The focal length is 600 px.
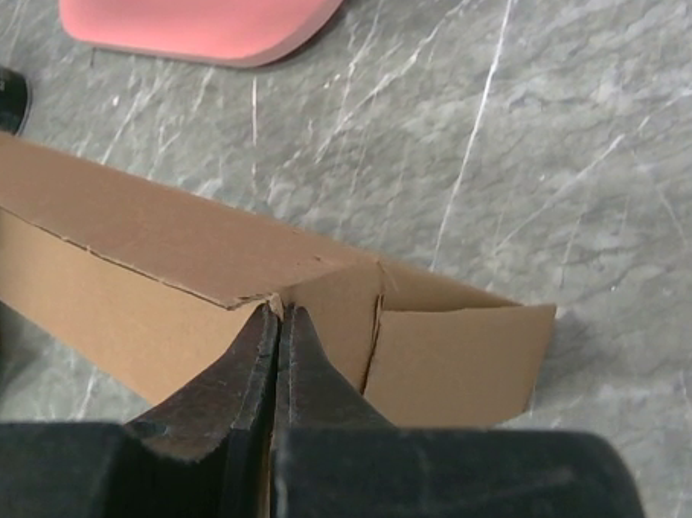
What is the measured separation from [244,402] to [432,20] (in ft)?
1.251

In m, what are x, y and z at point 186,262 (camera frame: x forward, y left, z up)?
(0.164, 0.044, -0.001)

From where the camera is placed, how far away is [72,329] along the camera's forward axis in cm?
24.1

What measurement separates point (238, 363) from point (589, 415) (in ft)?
0.860

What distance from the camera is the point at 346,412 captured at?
84 millimetres

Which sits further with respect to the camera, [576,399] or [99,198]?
[576,399]

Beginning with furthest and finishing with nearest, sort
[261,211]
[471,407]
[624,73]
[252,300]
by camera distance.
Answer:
[261,211] > [624,73] > [471,407] > [252,300]

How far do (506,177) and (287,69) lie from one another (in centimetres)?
20.7

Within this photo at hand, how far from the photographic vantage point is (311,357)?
10.8 cm

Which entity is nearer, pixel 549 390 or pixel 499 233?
pixel 549 390

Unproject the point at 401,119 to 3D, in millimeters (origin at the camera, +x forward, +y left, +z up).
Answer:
(409, -37, 95)

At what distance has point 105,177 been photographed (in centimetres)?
25.3

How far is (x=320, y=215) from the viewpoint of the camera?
0.426 metres

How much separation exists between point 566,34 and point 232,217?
256 mm

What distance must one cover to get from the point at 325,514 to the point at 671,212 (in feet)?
1.086

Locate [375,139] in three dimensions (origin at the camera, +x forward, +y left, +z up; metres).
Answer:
(0.416, -0.020, 0.083)

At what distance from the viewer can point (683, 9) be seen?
0.332 m

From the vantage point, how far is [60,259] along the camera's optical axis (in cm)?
24.9

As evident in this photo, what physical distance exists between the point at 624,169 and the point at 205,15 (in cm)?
35.4

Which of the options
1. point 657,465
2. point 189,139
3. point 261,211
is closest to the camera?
point 657,465

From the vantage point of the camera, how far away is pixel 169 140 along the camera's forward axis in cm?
52.9

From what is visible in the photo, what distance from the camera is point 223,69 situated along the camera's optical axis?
51.2cm
